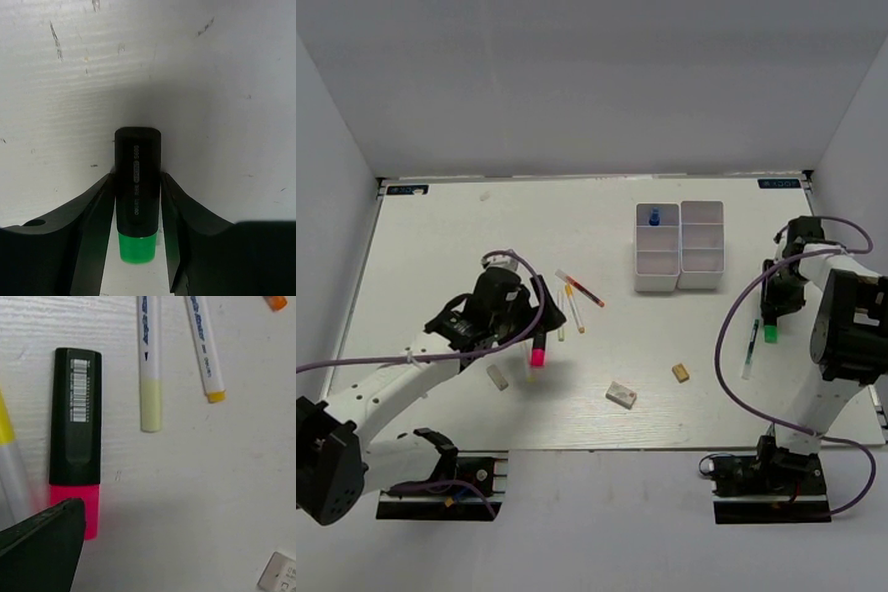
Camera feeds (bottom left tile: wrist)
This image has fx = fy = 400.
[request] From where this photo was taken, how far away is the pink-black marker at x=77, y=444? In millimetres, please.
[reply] 221
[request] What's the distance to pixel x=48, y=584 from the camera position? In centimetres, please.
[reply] 12.1
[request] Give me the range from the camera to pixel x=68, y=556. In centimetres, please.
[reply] 13.7
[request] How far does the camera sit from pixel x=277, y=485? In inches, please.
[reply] 11.6
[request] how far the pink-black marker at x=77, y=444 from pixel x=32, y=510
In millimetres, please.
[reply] 46
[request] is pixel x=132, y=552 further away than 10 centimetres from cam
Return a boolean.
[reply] true
